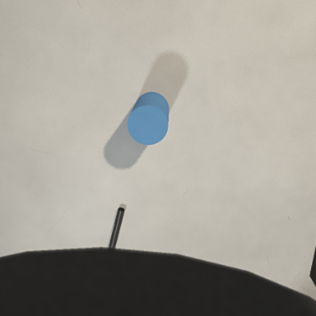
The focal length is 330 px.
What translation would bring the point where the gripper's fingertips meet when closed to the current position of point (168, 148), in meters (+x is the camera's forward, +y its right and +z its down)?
(0.135, 0.010, -0.032)

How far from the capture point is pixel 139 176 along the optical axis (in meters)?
0.241

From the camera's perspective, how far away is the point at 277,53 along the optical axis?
0.671ft

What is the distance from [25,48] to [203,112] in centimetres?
12.1

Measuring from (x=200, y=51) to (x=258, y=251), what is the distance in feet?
0.527

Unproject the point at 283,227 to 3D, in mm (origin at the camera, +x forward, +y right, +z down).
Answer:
(251, 97, 54)

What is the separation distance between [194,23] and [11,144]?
149mm

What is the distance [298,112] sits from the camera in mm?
218

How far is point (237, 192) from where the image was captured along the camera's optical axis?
9.53 inches

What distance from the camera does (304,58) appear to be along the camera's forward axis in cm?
20.5

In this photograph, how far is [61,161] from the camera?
23.9cm

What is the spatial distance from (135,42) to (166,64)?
0.93 inches

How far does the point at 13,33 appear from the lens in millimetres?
208

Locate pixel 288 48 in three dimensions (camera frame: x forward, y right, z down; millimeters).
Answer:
(203, 81, -68)

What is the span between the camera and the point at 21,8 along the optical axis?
202mm

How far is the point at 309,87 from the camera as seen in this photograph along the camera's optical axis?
21.1cm

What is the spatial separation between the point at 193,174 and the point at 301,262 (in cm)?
11.8

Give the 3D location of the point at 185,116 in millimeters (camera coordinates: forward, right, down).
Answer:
(222, 19, -28)

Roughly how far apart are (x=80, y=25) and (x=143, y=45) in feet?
0.130
